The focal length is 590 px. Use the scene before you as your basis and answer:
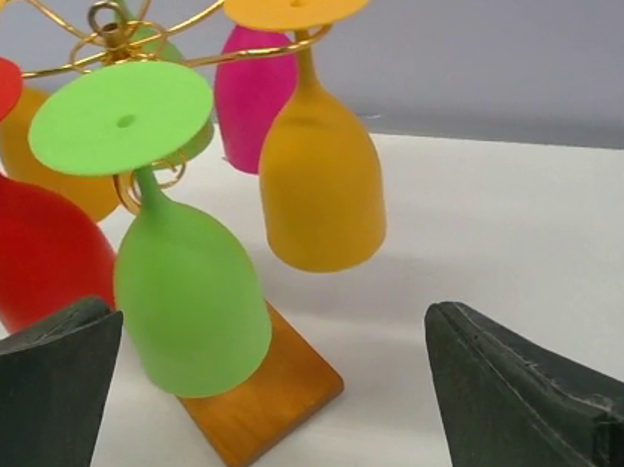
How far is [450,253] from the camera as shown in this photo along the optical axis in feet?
2.017

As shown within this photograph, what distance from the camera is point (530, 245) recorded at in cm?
61.3

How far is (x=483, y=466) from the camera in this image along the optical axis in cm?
11.1

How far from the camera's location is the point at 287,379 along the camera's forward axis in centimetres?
51.3

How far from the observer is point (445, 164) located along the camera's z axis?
0.704 meters

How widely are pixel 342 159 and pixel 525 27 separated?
415 millimetres

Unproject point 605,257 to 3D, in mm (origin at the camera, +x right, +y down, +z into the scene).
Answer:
(289, 24, 595)

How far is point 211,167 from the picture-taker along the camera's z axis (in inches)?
29.09

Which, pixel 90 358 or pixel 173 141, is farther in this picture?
pixel 173 141

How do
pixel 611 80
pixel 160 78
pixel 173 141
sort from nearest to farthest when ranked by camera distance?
pixel 173 141 < pixel 160 78 < pixel 611 80

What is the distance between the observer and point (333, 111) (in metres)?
0.338

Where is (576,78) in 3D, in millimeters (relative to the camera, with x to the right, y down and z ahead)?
(299, -176, 682)

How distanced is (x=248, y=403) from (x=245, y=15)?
330 mm

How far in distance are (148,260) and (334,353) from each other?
0.978 ft

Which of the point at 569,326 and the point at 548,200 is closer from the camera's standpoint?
the point at 569,326

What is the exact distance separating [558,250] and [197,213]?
43.9 centimetres

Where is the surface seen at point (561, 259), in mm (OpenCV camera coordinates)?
(247, 25, 598)

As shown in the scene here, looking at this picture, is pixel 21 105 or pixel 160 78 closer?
pixel 160 78

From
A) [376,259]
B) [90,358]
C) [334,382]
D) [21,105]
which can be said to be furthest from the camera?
[376,259]

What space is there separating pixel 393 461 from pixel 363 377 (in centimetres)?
7.8

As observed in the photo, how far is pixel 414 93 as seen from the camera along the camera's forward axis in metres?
0.751

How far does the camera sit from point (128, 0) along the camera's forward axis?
0.739 m

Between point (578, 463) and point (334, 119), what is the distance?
0.916 feet
